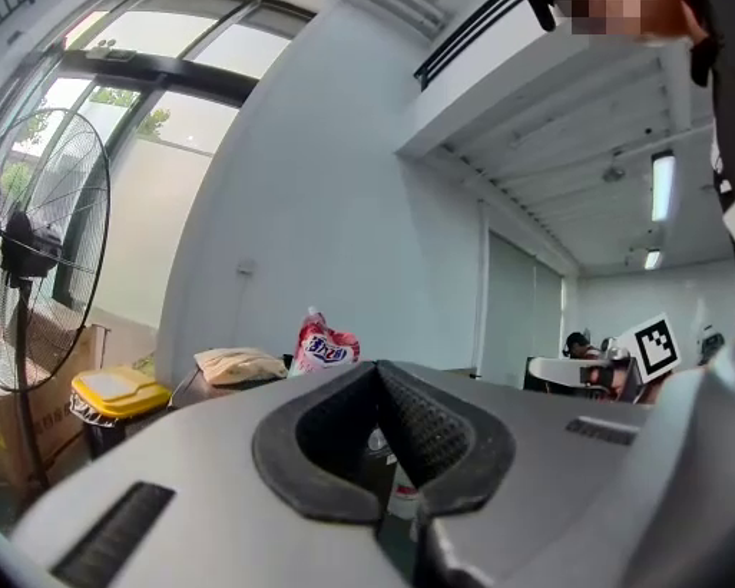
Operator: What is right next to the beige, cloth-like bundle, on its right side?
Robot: A pink and white pouch
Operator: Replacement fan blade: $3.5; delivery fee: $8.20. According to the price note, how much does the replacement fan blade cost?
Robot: The replacement fan blade costs $3.5.
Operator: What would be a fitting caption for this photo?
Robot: A robot gripper's view of a bright, high-ceilinged room with a large fan by the windows.
Operator: Which object, the surface at (235, 320) or the surface at (568, 164), has more distance to the camera? Reply in plain English.
Robot: The surface at (568, 164) sits farther back.
Operator: what is distance of the detergent bag near (327, 346) to the camera
No need to be exact. Reply in plain English.
Robot: That's 2 ft.
Operator: Can you tell how far the surface at (175, 223) is from the camera? No need to be exact. Reply in plain English.
Robot: It's about 4 ft away.
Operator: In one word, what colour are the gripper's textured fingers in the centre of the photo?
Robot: Black
